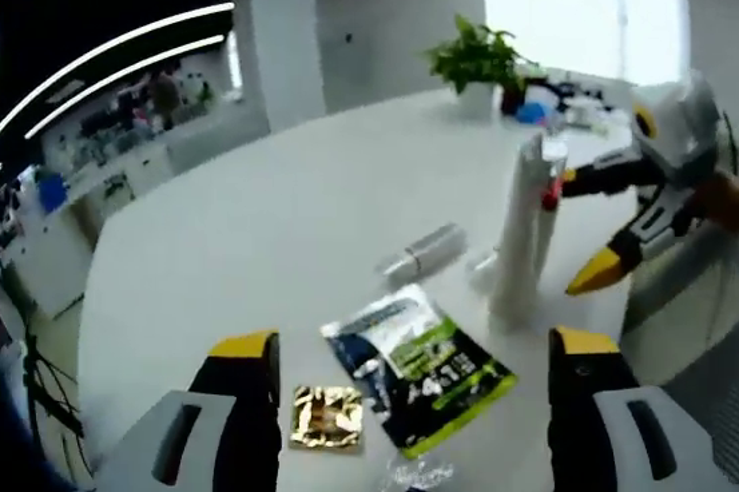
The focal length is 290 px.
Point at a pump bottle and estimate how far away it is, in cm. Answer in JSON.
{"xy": [548, 198], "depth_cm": 21.3}
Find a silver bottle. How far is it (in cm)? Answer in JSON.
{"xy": [421, 253], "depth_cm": 32.4}
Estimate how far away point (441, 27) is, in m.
2.104
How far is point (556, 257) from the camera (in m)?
0.331
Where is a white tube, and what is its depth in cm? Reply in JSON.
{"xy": [523, 234], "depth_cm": 18.3}
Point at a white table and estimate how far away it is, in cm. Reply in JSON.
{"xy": [242, 245], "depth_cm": 40.1}
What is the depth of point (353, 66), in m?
2.829
